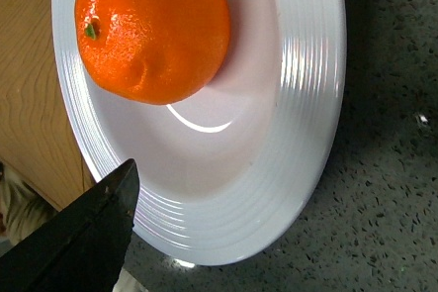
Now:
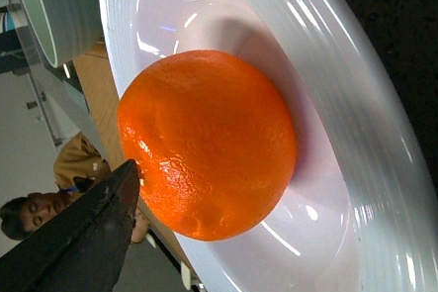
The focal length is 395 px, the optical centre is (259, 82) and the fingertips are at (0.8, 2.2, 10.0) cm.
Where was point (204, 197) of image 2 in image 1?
[158, 41]
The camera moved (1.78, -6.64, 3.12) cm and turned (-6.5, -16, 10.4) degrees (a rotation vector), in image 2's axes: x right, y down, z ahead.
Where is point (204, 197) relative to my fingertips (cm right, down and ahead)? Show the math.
In image 1: (158, 41)
Lens distortion: small
Corrected for the turn = (158, 41) rotated by (6.5, 16, -10.4) degrees = (260, 6)
Shift in y = 6 - 197 = -191 px
Pixels from centre = 6 - 82 = -76 px
Depth = (focal length * move down - pixels from centre * move ahead) / shift = (395 * (-6.64) - (-76) * 3.12) / (-191) = (-2622.8 - (-237.12)) / (-191) = -2385.68 / (-191) = 12.5 cm
Right of the camera = (x - centre x) * depth / focal length = (204 - 259) * 12.5 / 395 = -1.7 cm
Down from the camera = (y - centre y) * depth / focal length = (197 - 82) * 12.5 / 395 = 3.6 cm
From the fingertips = (right, down, depth) - fingertips = (-1.7, 3.6, 12.5) - (0.8, 2.2, 10.0) = (-2.5, 1.4, 2.5) cm
Between the fingers? no
